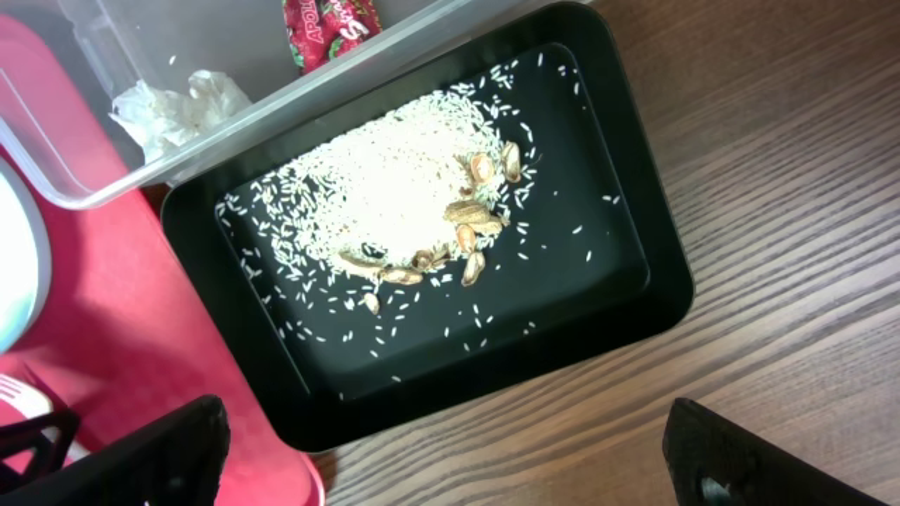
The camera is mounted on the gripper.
[INFO] left or right from the jaws to the black tray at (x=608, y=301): right
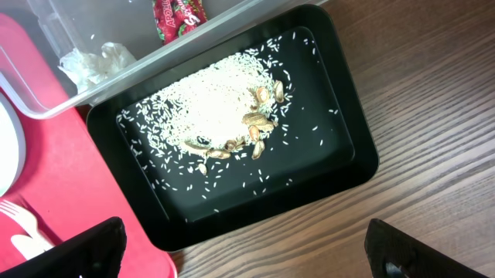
[INFO] left or right from the jaws to the red wrapper: left
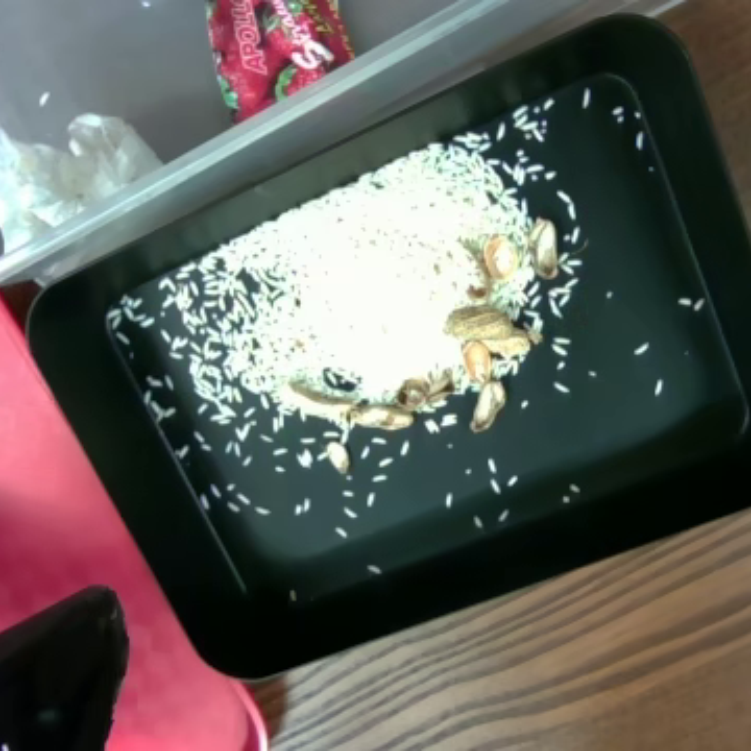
[INFO] left or right from the jaws to the red wrapper: left
